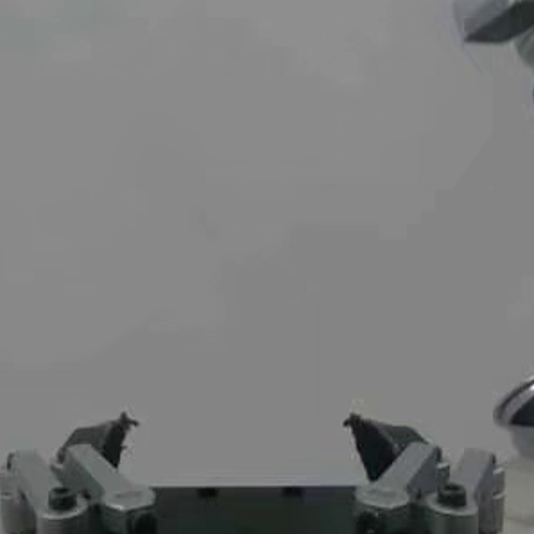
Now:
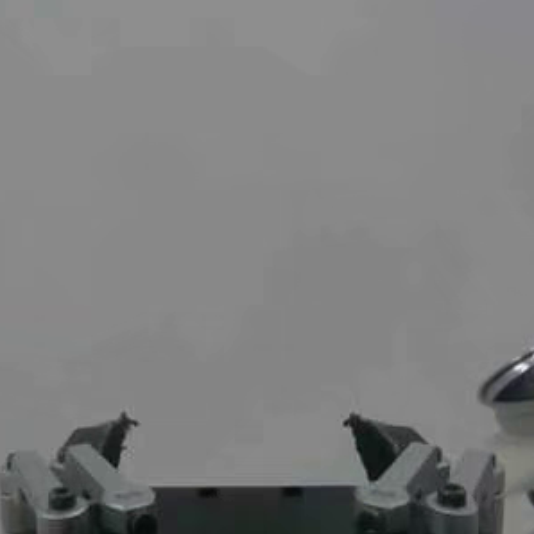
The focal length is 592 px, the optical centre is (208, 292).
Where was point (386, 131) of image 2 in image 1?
[402, 138]
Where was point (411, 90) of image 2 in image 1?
[429, 96]
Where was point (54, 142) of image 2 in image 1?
[63, 140]
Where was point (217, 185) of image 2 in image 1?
[227, 188]
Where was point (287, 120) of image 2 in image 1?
[301, 124]
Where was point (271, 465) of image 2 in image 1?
[274, 476]
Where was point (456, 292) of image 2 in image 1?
[469, 305]
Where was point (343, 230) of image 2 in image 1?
[355, 238]
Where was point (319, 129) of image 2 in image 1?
[334, 134]
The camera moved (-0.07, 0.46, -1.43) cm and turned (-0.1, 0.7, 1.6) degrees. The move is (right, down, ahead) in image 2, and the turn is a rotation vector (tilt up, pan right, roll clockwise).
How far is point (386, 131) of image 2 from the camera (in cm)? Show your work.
Same point in image 1: (402, 138)
Lens distortion: small
Corrected for the turn = (402, 138) rotated by (0.1, -0.7, -1.6) degrees = (390, 132)
Parallax in x = 390 − 386 = 4 px, too small to triangulate
Depth ≈ 68.1 cm
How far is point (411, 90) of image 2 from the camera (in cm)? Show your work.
Same point in image 1: (429, 96)
Lens distortion: small
Corrected for the turn = (429, 96) rotated by (0.1, -0.7, -1.6) degrees = (415, 90)
Parallax in x = 415 − 411 = 4 px, too small to triangulate
Depth ≈ 68.7 cm
